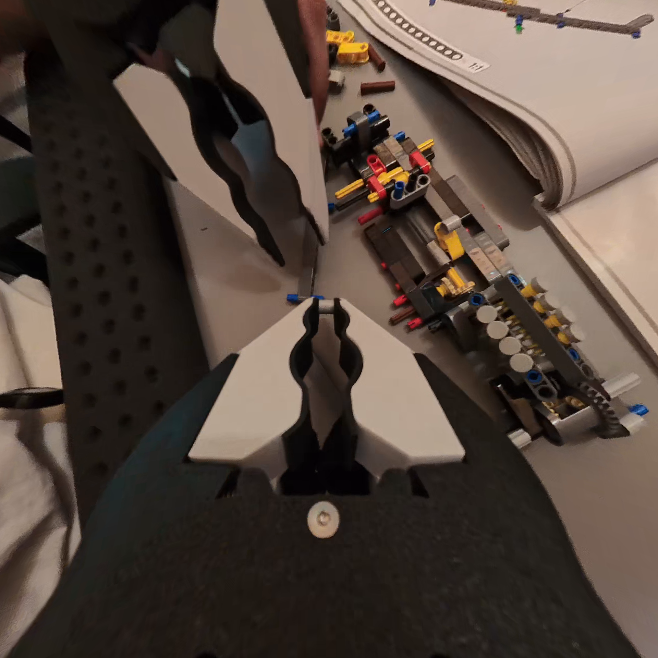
Input: What depth does the camera see the grey table at pixel (231,249) at?
(A) 19.9 cm
(B) 9.4 cm
(C) 90.0 cm
(D) 42.3 cm
Output: A
Input: What depth does the camera see the open instruction booklet at pixel (534,107) at?
(A) 22.9 cm
(B) 14.1 cm
(C) 37.4 cm
Output: B
Input: What depth does the camera see the long part-built lego model at pixel (462,284) at?
(A) 24.3 cm
(B) 15.4 cm
Output: B
Input: What depth does the camera see the beam at pixel (309,276) at?
(A) 28.3 cm
(B) 6.8 cm
(C) 17.6 cm
(D) 11.0 cm
Output: C
Input: What depth does the camera see point (458,288) at?
(A) 10.5 cm
(B) 15.3 cm
Output: B
Input: What depth does the camera see point (195,466) at?
(A) 6.2 cm
(B) 1.4 cm
(C) 2.9 cm
Output: A
Input: As seen in the photo, which lies farther from the camera: point (29,256) or point (119,324)?
(A) point (29,256)
(B) point (119,324)
Output: A
